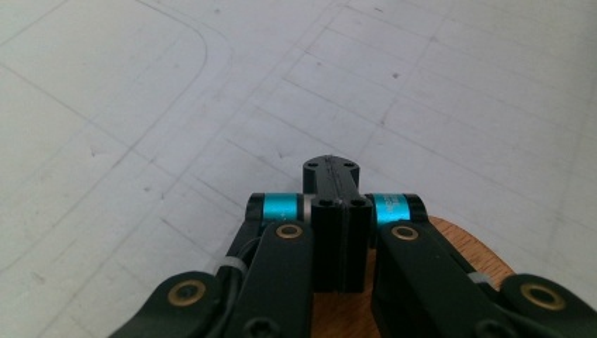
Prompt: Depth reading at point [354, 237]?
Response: Around 6.9 cm

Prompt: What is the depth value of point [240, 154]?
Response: Around 12.2 cm

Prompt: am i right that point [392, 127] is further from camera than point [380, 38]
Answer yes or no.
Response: No

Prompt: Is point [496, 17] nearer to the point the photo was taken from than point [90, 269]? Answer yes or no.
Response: No

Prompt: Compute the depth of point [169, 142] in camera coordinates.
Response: Around 12.5 cm

